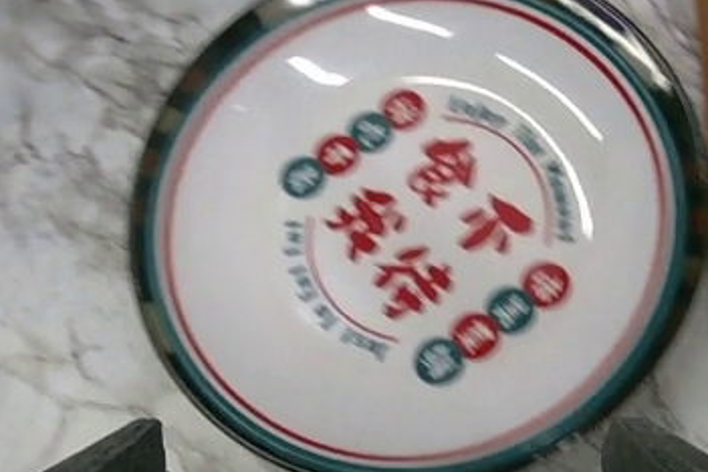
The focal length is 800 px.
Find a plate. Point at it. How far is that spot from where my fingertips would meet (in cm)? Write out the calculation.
Where the fingertips would meet: at (384, 432), depth ≈ 14.9 cm
Plate: at (420, 218), depth ≈ 31.0 cm
Forward = object depth - fingertip depth = 31.0 - 14.9 = 16.1 cm
Right of the fingertips ≈ 0.7 cm
Down from the fingertips ≈ -6.3 cm
Distance = sqrt(forward^2 + right^2 + down^2) = sqrt(16.1^2 + 0.7^2 + (-6.3)^2) = 17.3 cm
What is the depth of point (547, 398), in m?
0.275
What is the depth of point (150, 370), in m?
0.337
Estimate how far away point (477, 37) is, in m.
0.318
